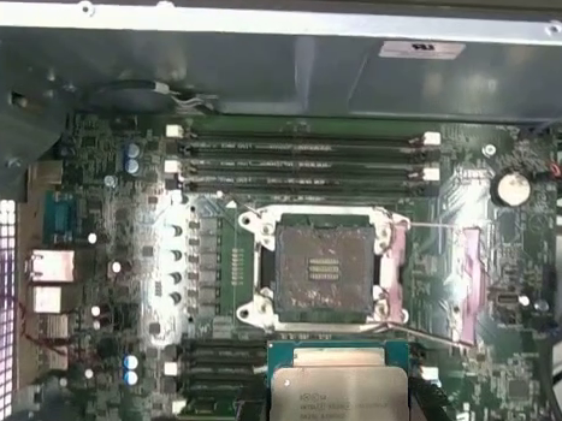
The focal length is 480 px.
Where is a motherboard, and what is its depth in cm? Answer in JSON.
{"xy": [235, 232], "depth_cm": 28.9}
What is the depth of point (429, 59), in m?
0.190
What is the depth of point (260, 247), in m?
0.286
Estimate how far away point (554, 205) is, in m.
0.295
